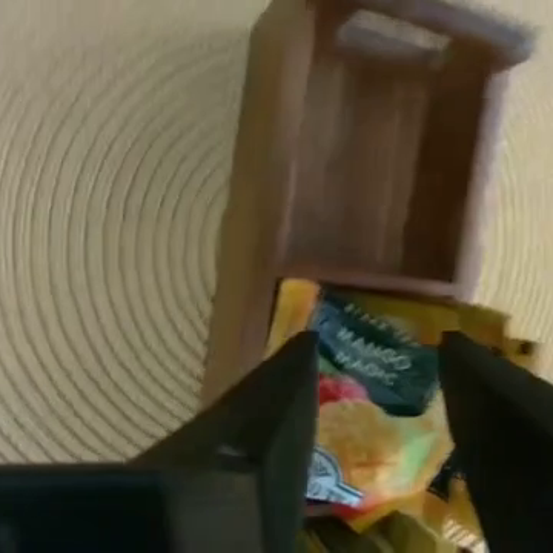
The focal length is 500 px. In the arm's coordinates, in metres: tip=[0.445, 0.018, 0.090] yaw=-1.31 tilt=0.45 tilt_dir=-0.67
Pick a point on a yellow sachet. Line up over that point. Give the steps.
Yellow sachet: pixel (360, 403)
Where the gripper would land: (325, 325)
Gap right in the picture: about 0.007 m
Gap up in the picture: about -0.023 m
Picture right, in the arm's axes = (cos(yaw), sin(yaw)) = (cos(-1.31), sin(-1.31)) = (0.258, -0.966)
Picture up, in the arm's axes = (-sin(yaw), cos(yaw)) = (0.966, 0.258)
Move = gap right * picture right + gap up * picture up = 0.007 * (0.258, -0.966) + (-0.023) * (0.966, 0.258) = (-0.020, -0.013) m
New position = tip + move = (0.445, 0.018) + (-0.020, -0.013) = (0.425, 0.005) m
Length of the move = sqrt((-0.020)^2 + (-0.013)^2) = 0.024 m
Already lined up (within 0.02 m)? 0.024 >= 0.02, so no
